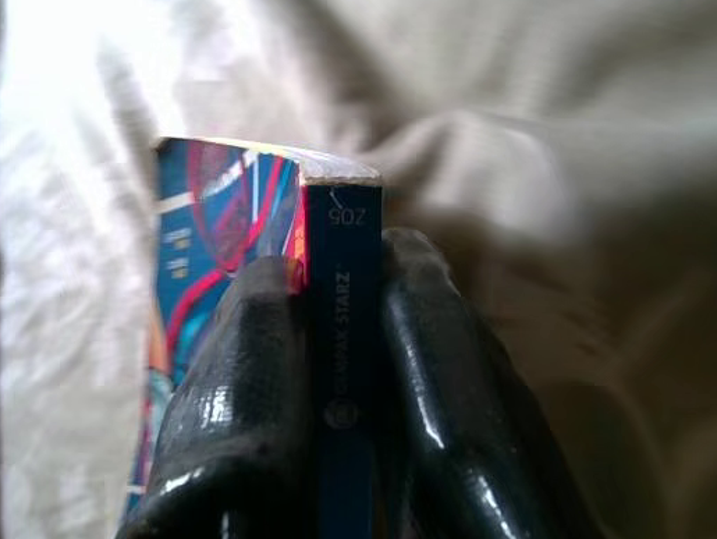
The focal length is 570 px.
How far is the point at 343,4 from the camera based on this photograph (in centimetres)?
18.9

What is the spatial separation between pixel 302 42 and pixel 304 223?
0.147m

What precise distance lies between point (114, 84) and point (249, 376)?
35.4 cm

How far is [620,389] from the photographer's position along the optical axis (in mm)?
120

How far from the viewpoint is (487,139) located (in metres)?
0.136

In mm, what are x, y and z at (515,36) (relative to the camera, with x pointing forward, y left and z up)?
(137, -38, 57)

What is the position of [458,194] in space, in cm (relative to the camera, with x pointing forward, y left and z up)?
(13.8, -2.4, 1.8)

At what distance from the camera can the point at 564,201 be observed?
4.68 inches

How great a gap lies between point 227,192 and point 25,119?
0.478 metres

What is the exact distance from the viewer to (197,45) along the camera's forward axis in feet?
0.884

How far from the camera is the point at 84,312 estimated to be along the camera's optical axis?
1.106ft

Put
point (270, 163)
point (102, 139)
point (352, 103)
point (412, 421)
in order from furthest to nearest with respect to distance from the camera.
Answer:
point (102, 139) > point (352, 103) > point (270, 163) > point (412, 421)

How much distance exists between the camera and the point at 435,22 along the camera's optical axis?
0.515ft

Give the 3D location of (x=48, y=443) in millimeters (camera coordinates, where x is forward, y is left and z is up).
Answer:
(355, 207, -116)

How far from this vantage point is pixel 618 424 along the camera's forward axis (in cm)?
12.3

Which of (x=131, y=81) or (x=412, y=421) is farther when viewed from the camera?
(x=131, y=81)

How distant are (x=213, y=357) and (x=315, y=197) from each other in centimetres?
2.7

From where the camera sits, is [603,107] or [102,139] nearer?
[603,107]

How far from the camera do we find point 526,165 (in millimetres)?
127

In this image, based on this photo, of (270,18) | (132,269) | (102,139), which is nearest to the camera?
(270,18)

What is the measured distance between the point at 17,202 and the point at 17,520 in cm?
28.4

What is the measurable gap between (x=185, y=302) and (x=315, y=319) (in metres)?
0.130

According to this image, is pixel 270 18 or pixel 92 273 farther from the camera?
pixel 92 273
